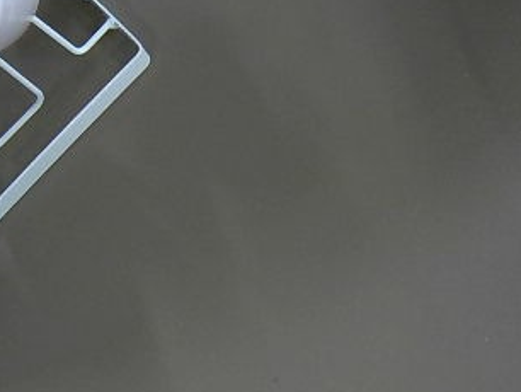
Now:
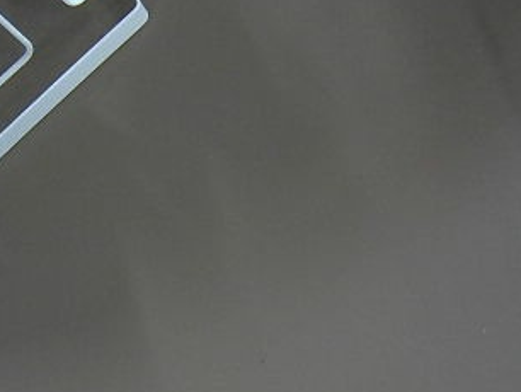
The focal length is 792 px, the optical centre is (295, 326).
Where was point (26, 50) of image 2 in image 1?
[37, 99]
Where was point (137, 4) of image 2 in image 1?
[139, 49]
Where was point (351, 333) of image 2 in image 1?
[358, 348]
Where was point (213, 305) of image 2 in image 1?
[226, 330]
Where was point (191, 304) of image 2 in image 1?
[205, 329]
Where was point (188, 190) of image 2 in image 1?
[196, 221]
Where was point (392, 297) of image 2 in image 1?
[395, 312]
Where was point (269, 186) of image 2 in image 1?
[273, 214]
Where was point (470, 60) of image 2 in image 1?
[457, 84]
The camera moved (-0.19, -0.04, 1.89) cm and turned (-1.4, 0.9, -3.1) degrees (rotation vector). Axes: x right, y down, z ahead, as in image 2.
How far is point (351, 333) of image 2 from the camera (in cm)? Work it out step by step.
Match in image 1: (358, 348)
Lens distortion: small
With the camera's turn undone = (358, 348) rotated by (1.4, -0.9, 3.1) degrees = (345, 332)
Shift in x = 345 - 351 = -6 px, too small to triangulate
Estimated depth: about 38.6 cm
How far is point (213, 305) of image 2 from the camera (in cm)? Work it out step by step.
Match in image 1: (226, 330)
Lens distortion: small
With the camera's turn undone = (226, 330) rotated by (1.4, -0.9, 3.1) degrees = (214, 307)
Shift in y = 307 - 305 = 2 px, too small to triangulate
Estimated depth: about 39.5 cm
